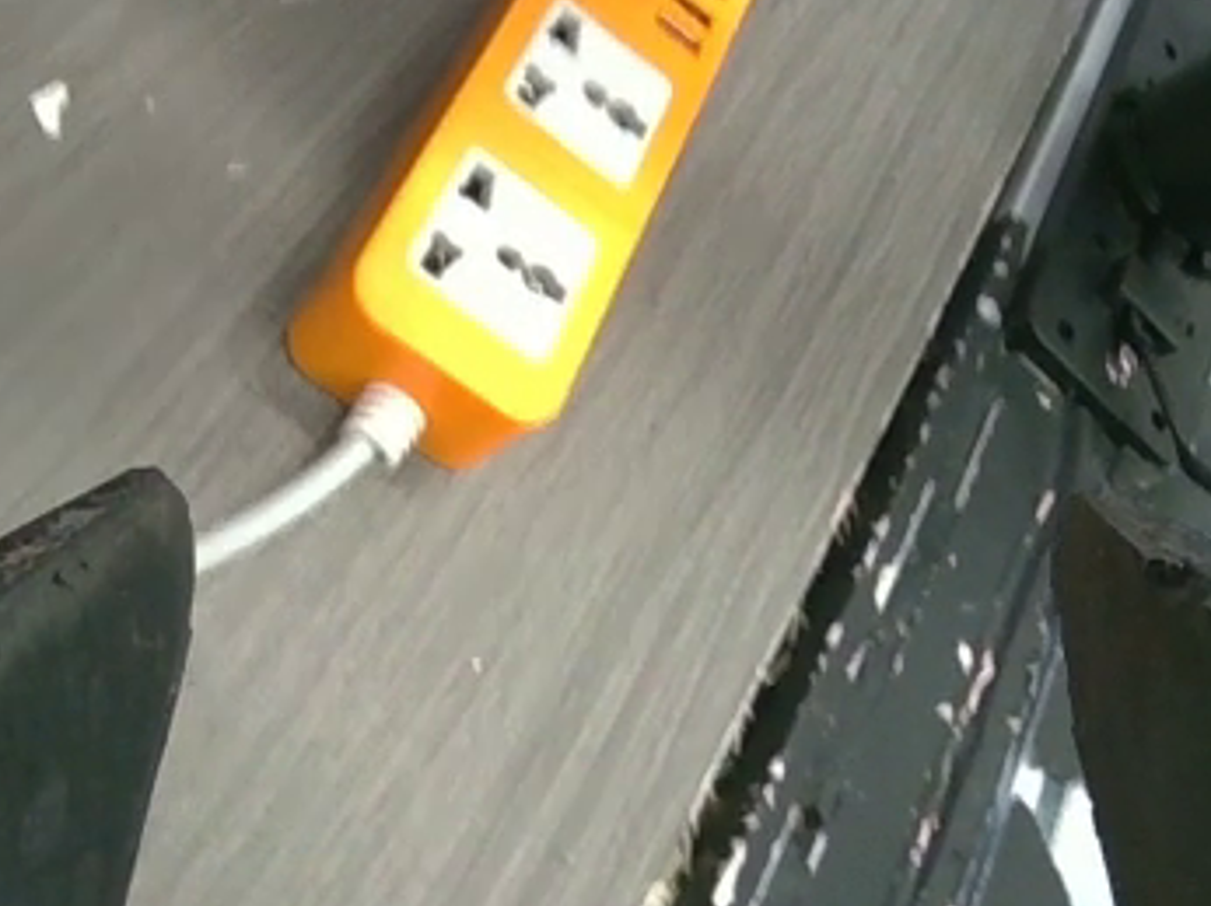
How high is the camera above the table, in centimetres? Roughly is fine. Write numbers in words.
Twenty-seven centimetres.
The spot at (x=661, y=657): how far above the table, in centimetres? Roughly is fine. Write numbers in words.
Zero centimetres.
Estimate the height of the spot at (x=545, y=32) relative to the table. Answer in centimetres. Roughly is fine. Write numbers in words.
Three centimetres.
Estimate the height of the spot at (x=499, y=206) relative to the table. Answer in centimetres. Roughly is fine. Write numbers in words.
Three centimetres.
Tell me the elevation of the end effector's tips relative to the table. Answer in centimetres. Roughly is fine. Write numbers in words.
Fifteen centimetres.
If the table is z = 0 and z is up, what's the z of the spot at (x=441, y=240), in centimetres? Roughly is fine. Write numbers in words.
Three centimetres.
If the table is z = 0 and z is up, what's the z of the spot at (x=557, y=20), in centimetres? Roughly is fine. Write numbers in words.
Three centimetres.
